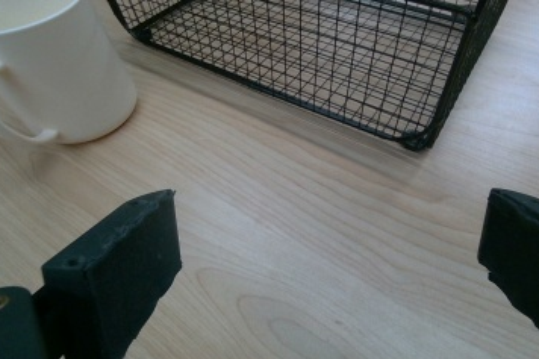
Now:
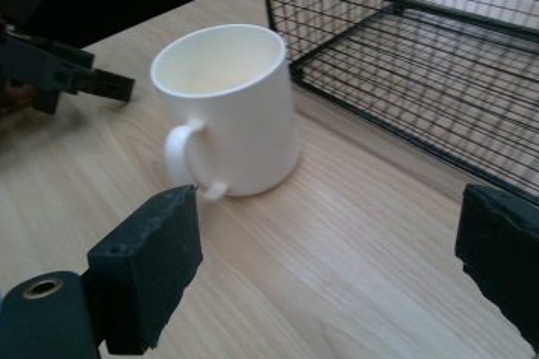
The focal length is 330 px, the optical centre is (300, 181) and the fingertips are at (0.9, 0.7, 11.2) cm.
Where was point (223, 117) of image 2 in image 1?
[23, 57]
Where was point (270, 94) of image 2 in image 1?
[73, 32]
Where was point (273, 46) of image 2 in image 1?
out of view
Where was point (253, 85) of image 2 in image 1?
[48, 21]
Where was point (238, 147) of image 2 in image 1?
[53, 89]
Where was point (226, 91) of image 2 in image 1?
[16, 29]
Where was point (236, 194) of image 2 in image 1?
[72, 141]
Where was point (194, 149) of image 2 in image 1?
[5, 93]
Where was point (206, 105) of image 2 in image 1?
out of view
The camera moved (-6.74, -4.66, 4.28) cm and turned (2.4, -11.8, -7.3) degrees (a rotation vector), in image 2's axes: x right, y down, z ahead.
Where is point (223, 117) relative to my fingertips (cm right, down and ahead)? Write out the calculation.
Same point in image 1: (23, 57)
Lens distortion: small
Without the rotation = (23, 57) rotated by (-2.4, 11.8, 7.3) degrees = (140, 62)
Parallax in x = 140 - 223 = -83 px
Pixels from centre = 140 - 300 = -160 px
Depth = (focal length · move right - pixels from centre · move ahead) / parallax = (330 · (-6.74) - (-160) · 4.28) / (-83) = (-2224.2 - (-684.8)) / (-83) = -1539.4 / (-83) = 18.5 cm
Right of the camera = (x - centre x) · depth / focal length = (223 - 300) · 18.5 / 330 = -4.3 cm
Down from the camera = (y - centre y) · depth / focal length = (117 - 181) · 18.5 / 330 = -3.6 cm
Offset = (right, down, depth) - fingertips = (-4.3, -3.6, 18.5) - (0.9, 0.7, 11.2) = (-5.2, -4.3, 7.3) cm
Is that point where the fingertips would close? no
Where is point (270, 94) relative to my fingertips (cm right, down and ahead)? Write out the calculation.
Same point in image 1: (73, 32)
Lens distortion: small
Without the rotation = (73, 32) rotated by (-2.4, 11.8, 7.3) degrees = (181, 42)
Parallax in x = 181 - 270 = -89 px
Pixels from centre = 181 - 300 = -119 px
Depth = (focal length · move right - pixels from centre · move ahead) / parallax = (330 · (-6.74) - (-119) · 4.28) / (-89) = (-2224.2 - (-509.32)) / (-89) = -1714.88 / (-89) = 19.3 cm
Right of the camera = (x - centre x) · depth / focal length = (270 - 300) · 19.3 / 330 = -1.8 cm
Down from the camera = (y - centre y) · depth / focal length = (94 - 181) · 19.3 / 330 = -5.1 cm
Offset = (right, down, depth) - fingertips = (-1.8, -5.1, 19.3) - (0.9, 0.7, 11.2) = (-2.7, -5.8, 8.1) cm
Is that point where the fingertips would close? no
